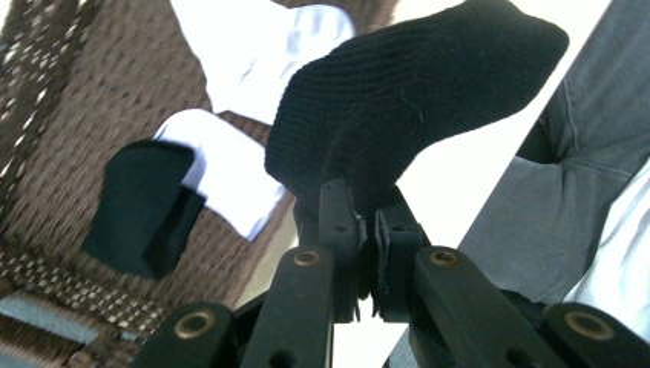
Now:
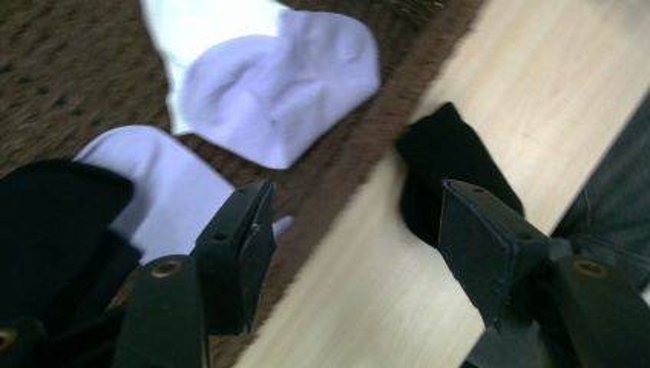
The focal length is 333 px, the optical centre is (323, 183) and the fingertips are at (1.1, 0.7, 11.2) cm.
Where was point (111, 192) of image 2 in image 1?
[179, 158]
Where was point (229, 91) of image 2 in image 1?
[247, 76]
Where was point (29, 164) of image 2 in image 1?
[126, 146]
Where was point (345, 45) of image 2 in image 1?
[328, 28]
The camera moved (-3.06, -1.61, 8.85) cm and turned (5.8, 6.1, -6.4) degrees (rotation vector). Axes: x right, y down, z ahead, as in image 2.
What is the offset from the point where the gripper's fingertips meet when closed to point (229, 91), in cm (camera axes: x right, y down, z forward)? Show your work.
Same point in image 1: (247, 76)
Lens distortion: small
Without the rotation = (247, 76) rotated by (-5.8, -6.1, 6.4) degrees = (222, 100)
Shift in y = 100 - 91 = 9 px, too small to triangulate
Depth ≈ 21.1 cm
Right of the camera = (x - centre x) * depth / focal length = (229 - 323) * 21.1 / 333 = -6.0 cm
Down from the camera = (y - centre y) * depth / focal length = (91 - 183) * 21.1 / 333 = -5.8 cm
From the fingertips = (right, down, depth) - fingertips = (-6.0, -5.8, 21.1) - (1.1, 0.7, 11.2) = (-7.1, -6.5, 9.9) cm
Between the fingers? no
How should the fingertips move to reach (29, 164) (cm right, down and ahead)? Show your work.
Same point in image 1: (126, 146)
Lens distortion: small
Without the rotation = (126, 146) rotated by (-5.8, -6.1, 6.4) degrees = (81, 153)
Shift in x = 81 - 29 = 52 px
Pixels from centre = 81 - 323 = -242 px
Depth = (focal length * move right - pixels from centre * move ahead) / shift = (333 * (-3.06) - (-242) * 8.85) / 52 = (-1018.98 - (-2141.7)) / 52 = 1122.72 / 52 = 21.6 cm
Right of the camera ≈ -19.3 cm
Down from the camera ≈ -1.2 cm
From the fingertips = (right, down, depth) - fingertips = (-19.3, -1.2, 21.6) - (1.1, 0.7, 11.2) = (-20.4, -1.9, 10.4) cm
Between the fingers? no
